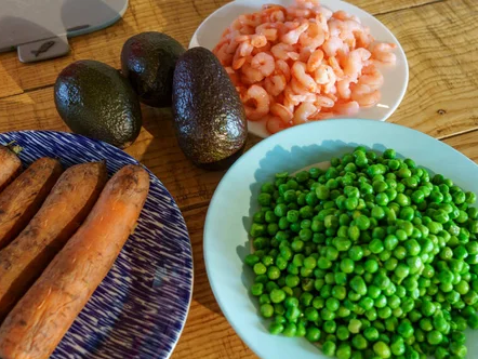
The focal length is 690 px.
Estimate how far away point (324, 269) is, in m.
0.439
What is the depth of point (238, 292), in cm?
44.8
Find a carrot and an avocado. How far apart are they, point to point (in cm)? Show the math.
Carrot: at (31, 249), depth ~ 45.5 cm
Avocado: at (207, 110), depth ~ 48.9 cm
Offset across the image ~ 15.1 cm
Depth offset = 48.9 - 45.5 = 3.4 cm
Total distance = sqrt(offset across the image**2 + depth offset**2) = sqrt(15.1**2 + 3.4**2) = 15.5 cm
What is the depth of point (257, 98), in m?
0.547
